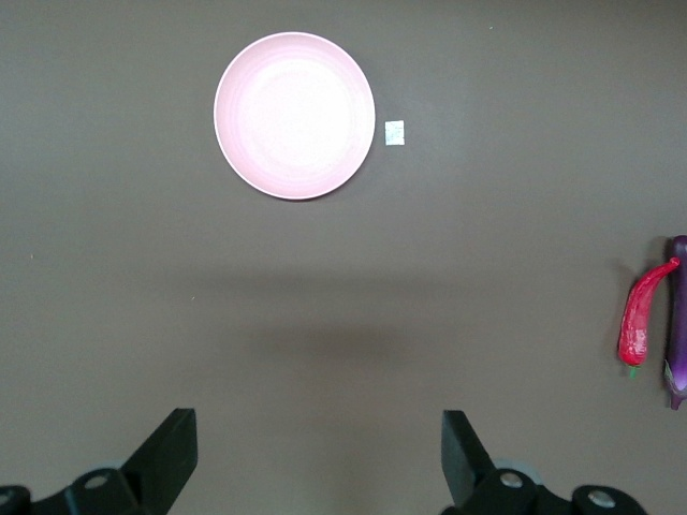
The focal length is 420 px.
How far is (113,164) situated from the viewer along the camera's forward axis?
1.773 feet

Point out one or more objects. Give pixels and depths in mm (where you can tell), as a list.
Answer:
- eggplant (676, 323)
- pink plate (293, 114): 526 mm
- chili (640, 321): 562 mm
- small white tag (395, 132): 537 mm

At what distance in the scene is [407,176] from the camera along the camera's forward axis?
21.49 inches

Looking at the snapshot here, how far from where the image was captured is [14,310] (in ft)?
1.875

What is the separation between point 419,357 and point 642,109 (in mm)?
438

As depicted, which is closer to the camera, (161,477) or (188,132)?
(161,477)

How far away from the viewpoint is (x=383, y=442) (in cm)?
60.7

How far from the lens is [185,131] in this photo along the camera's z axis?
53.4 cm

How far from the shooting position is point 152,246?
0.558 meters

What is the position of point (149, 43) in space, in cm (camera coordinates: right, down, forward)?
(-24.7, -27.5, 51.7)

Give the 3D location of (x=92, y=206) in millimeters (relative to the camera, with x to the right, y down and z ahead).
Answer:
(-338, -74, 549)

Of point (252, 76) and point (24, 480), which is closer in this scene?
point (252, 76)

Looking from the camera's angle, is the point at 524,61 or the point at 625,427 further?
the point at 625,427

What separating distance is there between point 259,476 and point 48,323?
0.371 m

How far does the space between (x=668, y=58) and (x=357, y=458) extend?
0.679 metres

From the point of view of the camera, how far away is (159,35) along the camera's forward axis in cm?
51.6

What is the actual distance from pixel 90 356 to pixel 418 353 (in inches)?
18.19

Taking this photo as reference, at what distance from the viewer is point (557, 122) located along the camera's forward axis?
0.536m
